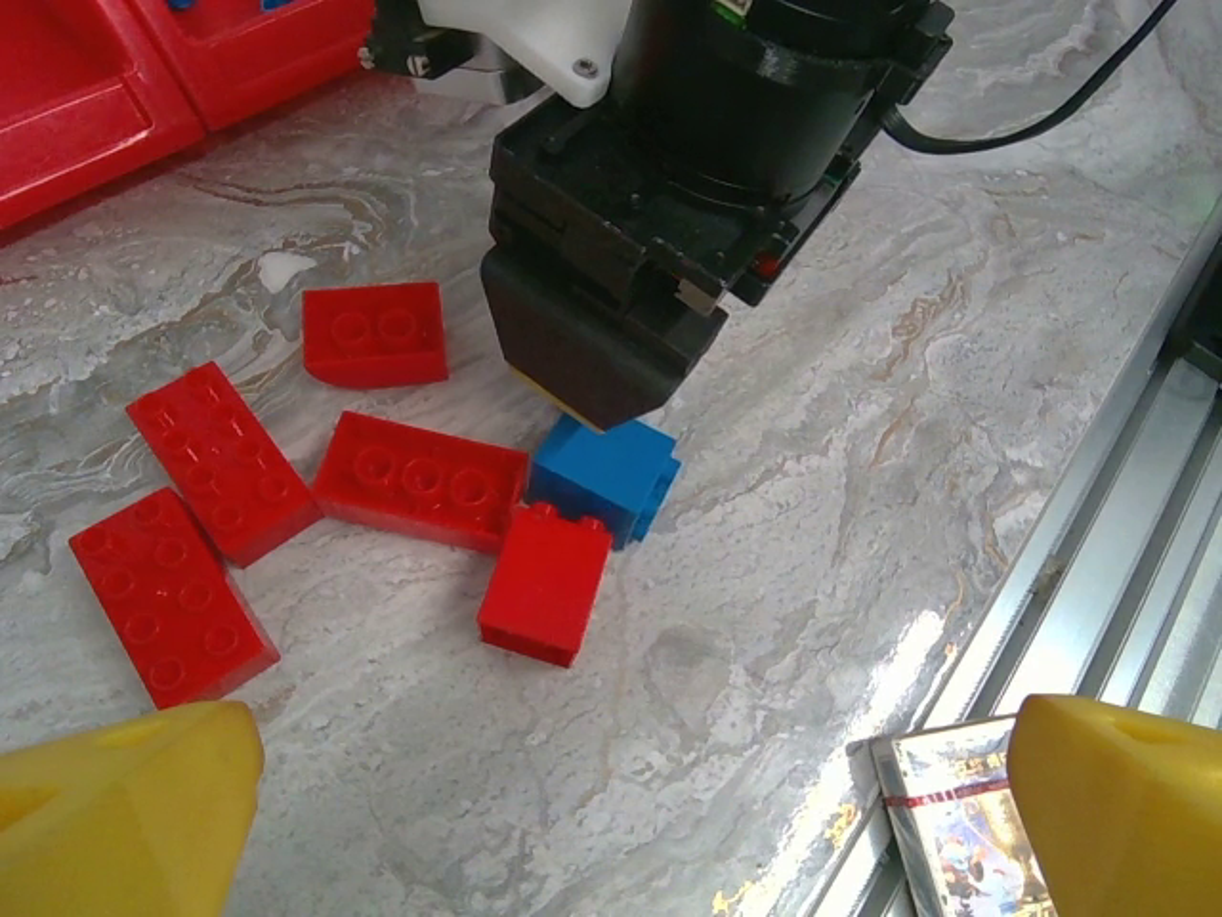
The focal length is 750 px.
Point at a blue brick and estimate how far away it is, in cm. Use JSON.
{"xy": [613, 476], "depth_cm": 24.4}
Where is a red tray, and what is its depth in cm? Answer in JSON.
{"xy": [96, 106], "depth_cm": 26.5}
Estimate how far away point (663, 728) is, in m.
0.244
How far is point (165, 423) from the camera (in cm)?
24.4
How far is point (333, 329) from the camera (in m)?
0.263
